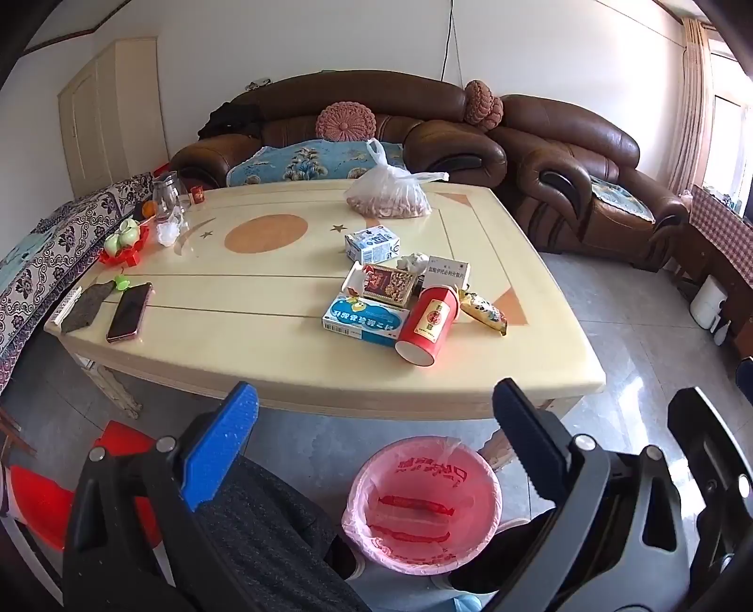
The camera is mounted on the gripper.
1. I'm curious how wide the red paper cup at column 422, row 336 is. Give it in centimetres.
I'd say 5.2cm.
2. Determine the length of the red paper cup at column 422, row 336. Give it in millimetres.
I'd say 104mm.
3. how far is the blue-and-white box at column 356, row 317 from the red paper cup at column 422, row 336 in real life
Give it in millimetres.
I'd say 108mm.
